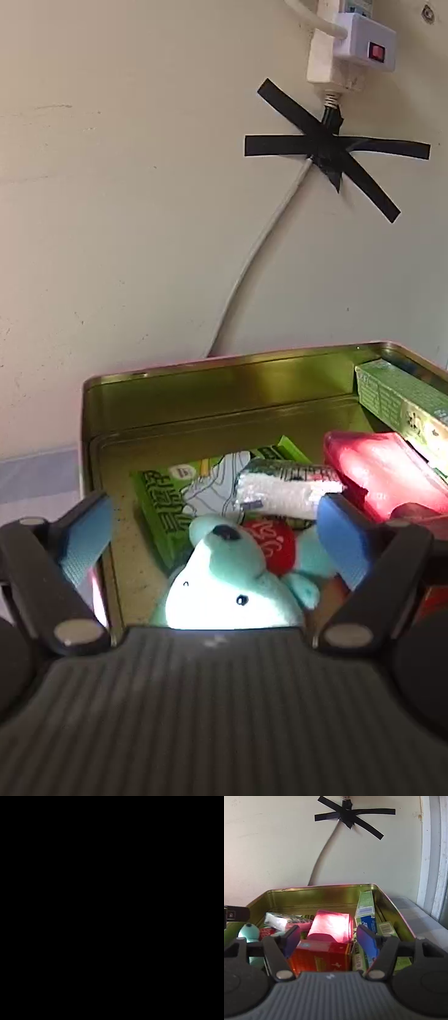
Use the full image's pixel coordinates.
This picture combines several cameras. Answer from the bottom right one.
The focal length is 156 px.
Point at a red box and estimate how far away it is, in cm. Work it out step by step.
Location: (333, 926)
Edge pixels: (311, 924), (352, 928)
Size in the image = sqrt((352 - 311)^2 + (928 - 924)^2) = 41 px
True size ≈ 6.4 cm
Distance from the camera = focal length * true size / size in the image = 156 * 6.4 / 41 = 24.4 cm
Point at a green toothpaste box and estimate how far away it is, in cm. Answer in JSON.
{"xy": [365, 909], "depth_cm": 23.6}
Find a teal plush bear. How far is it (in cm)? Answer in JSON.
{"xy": [249, 932], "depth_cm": 19.7}
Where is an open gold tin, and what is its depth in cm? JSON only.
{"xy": [318, 888], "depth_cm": 39.1}
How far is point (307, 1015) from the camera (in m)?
0.036
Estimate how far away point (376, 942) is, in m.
0.095
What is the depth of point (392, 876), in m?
0.446
